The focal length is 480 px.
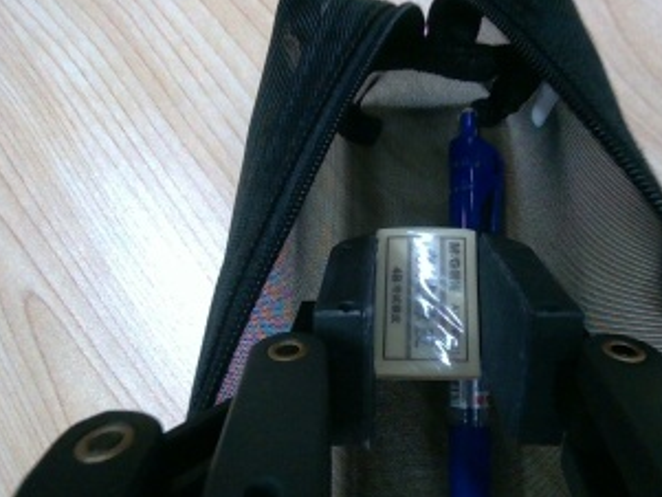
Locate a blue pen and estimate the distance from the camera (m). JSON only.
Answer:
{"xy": [473, 179], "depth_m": 0.132}

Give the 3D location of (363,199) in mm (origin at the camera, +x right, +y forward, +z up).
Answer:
(11, 157, 16)

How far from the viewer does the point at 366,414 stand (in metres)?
0.08

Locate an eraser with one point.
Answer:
(425, 300)

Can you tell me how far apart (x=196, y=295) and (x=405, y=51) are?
9.9cm

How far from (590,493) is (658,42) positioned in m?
0.15

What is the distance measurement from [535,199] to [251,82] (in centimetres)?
10.5

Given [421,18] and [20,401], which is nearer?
[421,18]

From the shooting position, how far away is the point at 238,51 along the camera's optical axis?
0.576 ft

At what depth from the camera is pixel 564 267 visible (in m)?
0.14

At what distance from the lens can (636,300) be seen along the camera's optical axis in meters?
0.13

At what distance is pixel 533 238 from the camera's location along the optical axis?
0.473 ft

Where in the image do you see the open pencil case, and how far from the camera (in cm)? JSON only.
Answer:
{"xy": [265, 199], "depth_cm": 8.6}

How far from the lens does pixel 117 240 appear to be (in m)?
0.17

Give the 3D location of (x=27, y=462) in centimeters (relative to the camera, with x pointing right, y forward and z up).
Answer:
(-9.6, 16.1, -6.9)

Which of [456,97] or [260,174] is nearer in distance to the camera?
[260,174]

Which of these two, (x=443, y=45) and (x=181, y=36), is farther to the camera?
(x=181, y=36)

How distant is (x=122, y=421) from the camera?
63 mm

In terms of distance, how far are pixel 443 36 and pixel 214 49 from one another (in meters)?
0.09

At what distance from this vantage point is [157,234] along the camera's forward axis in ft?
0.55
